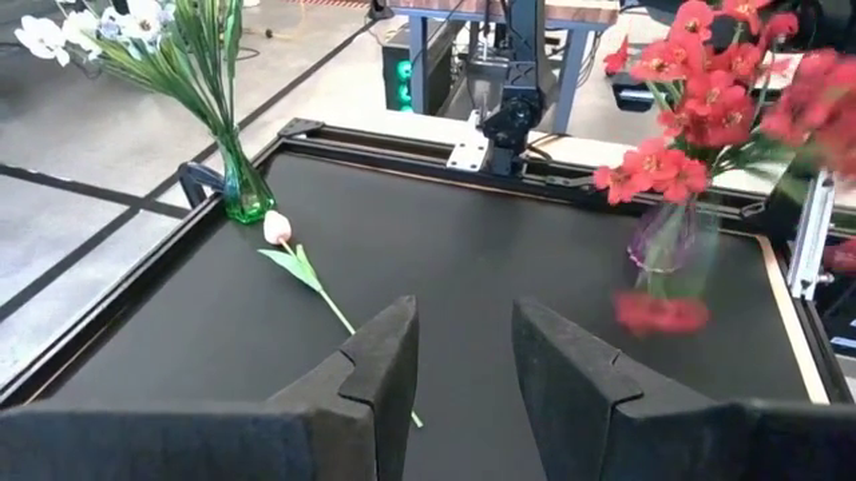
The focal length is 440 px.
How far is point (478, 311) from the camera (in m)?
0.477
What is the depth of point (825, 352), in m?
0.436
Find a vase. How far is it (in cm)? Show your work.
Location: (248, 198)
Edges: (216, 139), (257, 220)
Span in pixels = √((257 - 216)² + (220 - 139)²) = 91 px
Real span ≈ 11.6 cm
Depth = focal length × real span / span in pixels = 440 × 11.6 / 91 = 56.1 cm
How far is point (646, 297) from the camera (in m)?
0.488
